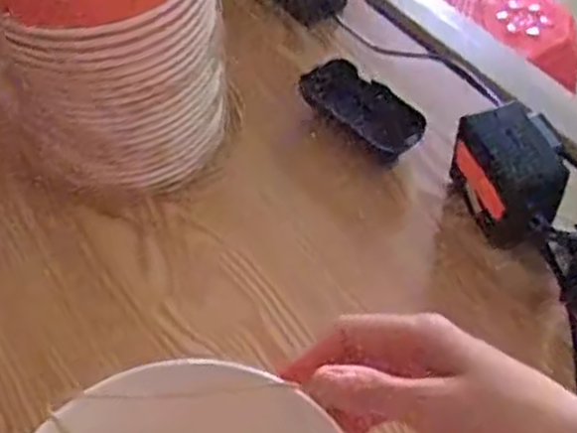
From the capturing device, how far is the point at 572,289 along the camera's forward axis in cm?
53.1

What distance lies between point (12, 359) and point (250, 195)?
0.204 meters

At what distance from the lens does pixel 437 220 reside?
0.575 metres

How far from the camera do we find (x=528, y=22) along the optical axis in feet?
3.355

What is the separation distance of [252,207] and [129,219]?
0.298 feet

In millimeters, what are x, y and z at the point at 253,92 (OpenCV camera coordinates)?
(-29, -103, 660)

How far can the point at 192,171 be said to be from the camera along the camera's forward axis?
0.605 m

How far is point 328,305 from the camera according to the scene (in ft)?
1.779

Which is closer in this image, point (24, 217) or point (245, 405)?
point (245, 405)

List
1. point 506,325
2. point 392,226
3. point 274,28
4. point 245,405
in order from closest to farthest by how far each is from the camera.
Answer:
1. point 245,405
2. point 506,325
3. point 392,226
4. point 274,28

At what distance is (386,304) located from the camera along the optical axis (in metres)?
0.538

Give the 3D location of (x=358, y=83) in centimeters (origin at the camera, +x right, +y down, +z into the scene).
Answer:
(5.8, -11.1, 66.3)

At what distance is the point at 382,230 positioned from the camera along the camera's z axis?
0.574 meters

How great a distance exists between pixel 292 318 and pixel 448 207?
0.475 feet

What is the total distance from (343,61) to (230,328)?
26.7cm

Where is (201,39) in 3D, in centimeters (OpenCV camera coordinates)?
(-6.2, -12.6, 56.6)

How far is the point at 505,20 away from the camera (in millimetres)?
1035

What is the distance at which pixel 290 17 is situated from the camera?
0.731 metres

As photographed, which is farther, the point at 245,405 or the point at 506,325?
the point at 506,325

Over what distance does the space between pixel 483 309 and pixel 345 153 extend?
0.552 feet

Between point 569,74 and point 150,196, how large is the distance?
0.628 meters

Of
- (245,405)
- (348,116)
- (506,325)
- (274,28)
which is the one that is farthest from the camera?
(274,28)

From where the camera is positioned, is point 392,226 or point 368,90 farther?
point 368,90
